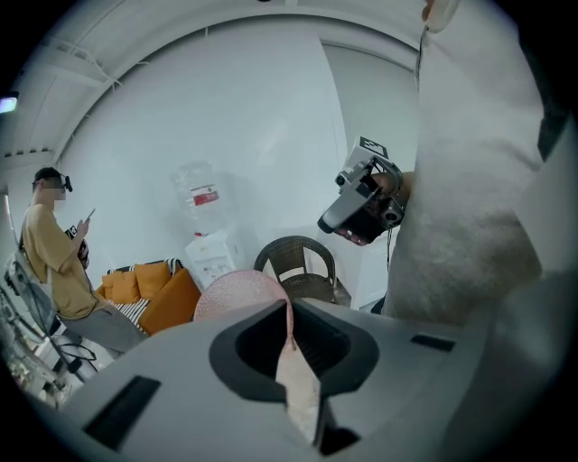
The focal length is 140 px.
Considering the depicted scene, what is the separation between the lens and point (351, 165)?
0.698ft

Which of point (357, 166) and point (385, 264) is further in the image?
point (385, 264)

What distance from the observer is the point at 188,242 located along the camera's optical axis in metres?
1.067

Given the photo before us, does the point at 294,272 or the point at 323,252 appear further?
the point at 294,272

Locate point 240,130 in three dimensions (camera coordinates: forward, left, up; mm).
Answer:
(834, 347, 743)

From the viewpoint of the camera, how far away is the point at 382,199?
19.2 centimetres

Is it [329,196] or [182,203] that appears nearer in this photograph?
[182,203]

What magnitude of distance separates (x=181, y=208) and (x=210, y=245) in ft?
0.970

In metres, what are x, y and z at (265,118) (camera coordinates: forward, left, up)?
(0.822, 0.169, 0.828)

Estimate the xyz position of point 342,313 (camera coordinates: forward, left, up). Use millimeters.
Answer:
(78, -36, -54)

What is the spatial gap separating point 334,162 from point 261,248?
925 millimetres

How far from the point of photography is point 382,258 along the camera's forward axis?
0.729m

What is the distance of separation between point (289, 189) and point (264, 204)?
22.7 centimetres

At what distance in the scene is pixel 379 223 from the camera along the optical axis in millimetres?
203

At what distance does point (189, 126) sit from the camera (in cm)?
76.9

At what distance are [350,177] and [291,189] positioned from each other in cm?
82.7

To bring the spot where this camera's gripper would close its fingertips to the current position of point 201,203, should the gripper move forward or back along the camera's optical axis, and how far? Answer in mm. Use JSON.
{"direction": "forward", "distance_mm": 611}

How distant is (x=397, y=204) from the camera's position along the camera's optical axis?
0.180 m

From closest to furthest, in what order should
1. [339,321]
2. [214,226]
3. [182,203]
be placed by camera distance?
[339,321], [182,203], [214,226]

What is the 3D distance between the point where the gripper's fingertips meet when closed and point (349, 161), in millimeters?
225

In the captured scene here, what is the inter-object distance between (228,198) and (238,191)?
0.100 meters

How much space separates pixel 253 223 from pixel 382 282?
1.061 metres

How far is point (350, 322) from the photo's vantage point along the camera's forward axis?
6.6cm

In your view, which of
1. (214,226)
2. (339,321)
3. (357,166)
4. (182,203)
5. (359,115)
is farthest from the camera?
(359,115)

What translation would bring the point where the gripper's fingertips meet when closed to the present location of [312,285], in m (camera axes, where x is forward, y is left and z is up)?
(0.805, -0.160, -0.329)

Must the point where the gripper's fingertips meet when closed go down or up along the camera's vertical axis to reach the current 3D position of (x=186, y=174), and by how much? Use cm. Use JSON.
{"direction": "up", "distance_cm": 37.7}

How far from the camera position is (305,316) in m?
0.088
